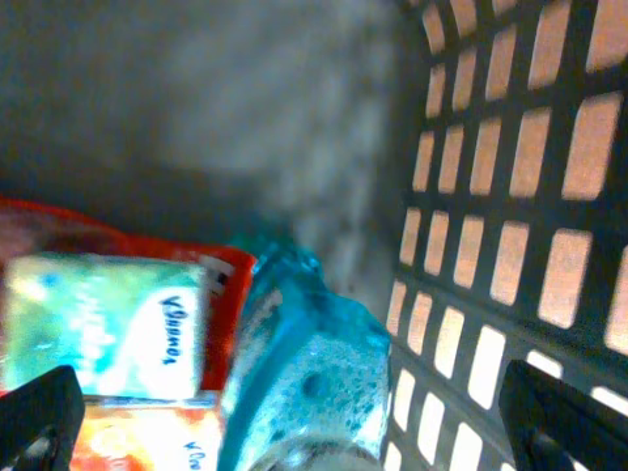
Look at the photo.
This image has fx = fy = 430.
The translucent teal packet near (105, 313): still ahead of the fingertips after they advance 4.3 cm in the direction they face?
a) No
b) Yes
b
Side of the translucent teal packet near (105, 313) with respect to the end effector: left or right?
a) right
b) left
b
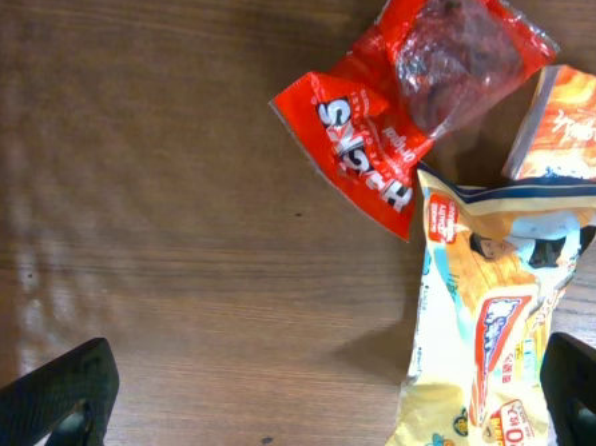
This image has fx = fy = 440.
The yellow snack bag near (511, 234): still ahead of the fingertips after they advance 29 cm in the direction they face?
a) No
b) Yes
a
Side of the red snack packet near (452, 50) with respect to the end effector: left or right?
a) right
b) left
a
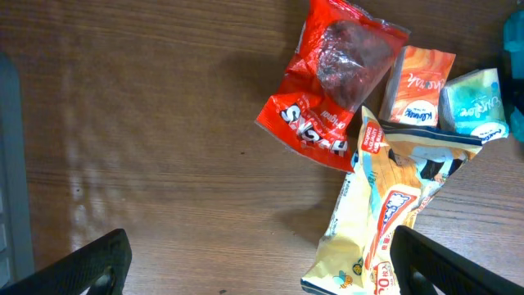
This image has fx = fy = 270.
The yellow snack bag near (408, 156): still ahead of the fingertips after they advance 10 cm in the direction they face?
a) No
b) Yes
b
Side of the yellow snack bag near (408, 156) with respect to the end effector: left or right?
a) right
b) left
a
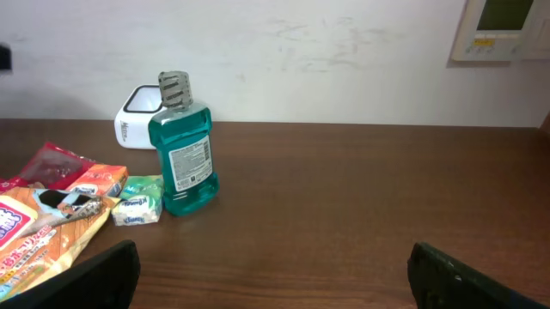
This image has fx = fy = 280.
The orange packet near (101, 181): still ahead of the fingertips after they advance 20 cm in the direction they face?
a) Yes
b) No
a
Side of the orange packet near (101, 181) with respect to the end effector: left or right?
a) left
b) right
a
